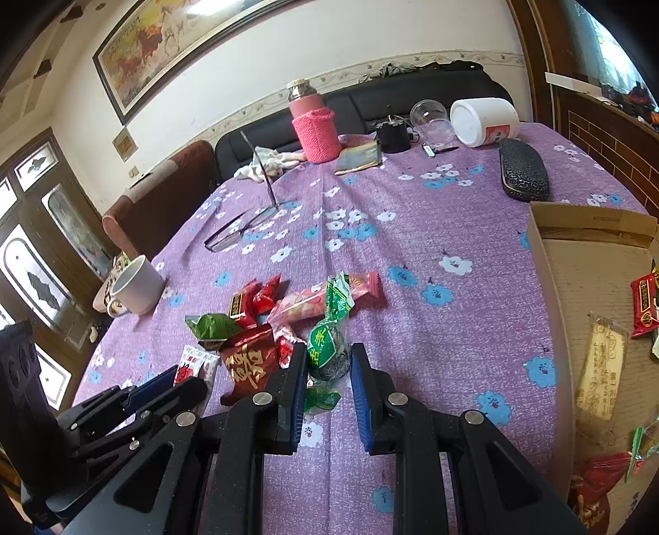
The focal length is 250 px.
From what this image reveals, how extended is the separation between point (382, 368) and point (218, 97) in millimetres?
1944

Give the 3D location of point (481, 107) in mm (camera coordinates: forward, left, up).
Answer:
(267, -246, 278)

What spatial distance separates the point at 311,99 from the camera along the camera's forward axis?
39.4cm

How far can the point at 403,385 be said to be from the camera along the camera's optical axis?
144mm

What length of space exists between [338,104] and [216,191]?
37.91 inches

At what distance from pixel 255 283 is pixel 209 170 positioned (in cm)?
162.9

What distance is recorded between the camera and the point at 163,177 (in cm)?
118.7

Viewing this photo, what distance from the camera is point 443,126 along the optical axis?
1.138 ft

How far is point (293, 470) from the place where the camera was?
0.423 ft

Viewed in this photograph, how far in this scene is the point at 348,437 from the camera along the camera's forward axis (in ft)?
0.442

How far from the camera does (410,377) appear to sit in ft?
0.481

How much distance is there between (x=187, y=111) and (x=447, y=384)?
2.153 m

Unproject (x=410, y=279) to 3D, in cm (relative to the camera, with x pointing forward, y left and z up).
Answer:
(19.7, -6.9, 0.4)

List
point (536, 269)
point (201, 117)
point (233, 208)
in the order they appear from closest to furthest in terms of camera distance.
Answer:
point (536, 269)
point (233, 208)
point (201, 117)

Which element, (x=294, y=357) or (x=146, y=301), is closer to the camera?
(x=294, y=357)

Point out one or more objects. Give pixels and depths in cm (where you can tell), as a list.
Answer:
- open cardboard box (548, 264)
- green twist-wrapped candy (323, 350): 11.1 cm
- dark red packet (247, 362): 17.1 cm

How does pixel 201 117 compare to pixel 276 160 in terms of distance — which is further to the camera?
pixel 201 117

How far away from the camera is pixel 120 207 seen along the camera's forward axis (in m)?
0.950
